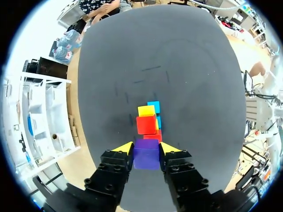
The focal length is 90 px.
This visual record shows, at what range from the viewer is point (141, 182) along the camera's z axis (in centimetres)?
28.6

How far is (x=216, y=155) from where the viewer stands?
0.791ft

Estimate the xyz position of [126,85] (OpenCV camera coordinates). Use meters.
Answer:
(-0.058, -0.069, 0.274)

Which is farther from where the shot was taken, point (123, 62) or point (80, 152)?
point (80, 152)

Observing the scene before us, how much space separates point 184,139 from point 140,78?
229 millimetres

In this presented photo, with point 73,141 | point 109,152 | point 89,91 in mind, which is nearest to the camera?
point 109,152

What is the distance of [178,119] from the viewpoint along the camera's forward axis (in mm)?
258

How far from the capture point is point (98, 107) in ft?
0.96

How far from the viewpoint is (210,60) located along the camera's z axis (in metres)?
0.23

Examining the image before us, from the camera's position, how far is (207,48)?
227 millimetres

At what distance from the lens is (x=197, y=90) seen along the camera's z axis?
0.24 metres

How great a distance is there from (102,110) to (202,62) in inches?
14.51

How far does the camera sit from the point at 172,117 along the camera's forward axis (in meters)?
0.26

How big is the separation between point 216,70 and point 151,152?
1.063ft

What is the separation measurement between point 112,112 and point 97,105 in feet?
0.22

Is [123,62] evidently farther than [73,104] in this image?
No

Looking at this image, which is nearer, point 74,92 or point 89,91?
point 89,91

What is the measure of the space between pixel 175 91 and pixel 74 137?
1592 mm

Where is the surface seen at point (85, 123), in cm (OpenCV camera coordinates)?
(-23.6, 6.0, 30.4)

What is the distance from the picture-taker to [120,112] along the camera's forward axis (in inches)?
11.07

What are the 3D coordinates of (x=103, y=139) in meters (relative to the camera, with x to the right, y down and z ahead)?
(-0.151, 0.114, 0.295)

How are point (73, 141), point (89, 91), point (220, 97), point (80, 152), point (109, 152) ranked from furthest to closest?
point (80, 152) > point (73, 141) > point (89, 91) > point (220, 97) > point (109, 152)

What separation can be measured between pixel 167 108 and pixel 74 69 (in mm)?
1611
